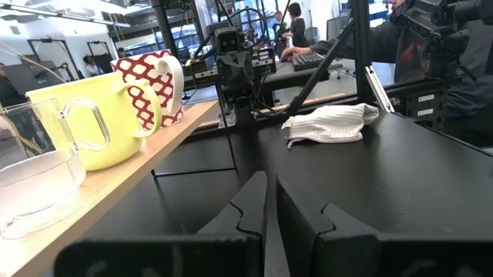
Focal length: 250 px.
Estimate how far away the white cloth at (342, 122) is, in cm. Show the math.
Physical size: about 18.9 cm
Edge pixels: (290, 129), (374, 119)
Size in pixels = sqrt((374 - 290)^2 + (129 - 119)^2) = 85 px
Depth = focal length * physical size / size in pixels = 250 * 18.9 / 85 = 55.6 cm
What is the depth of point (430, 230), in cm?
28.3
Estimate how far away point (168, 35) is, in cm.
120.8
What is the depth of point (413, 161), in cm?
41.3
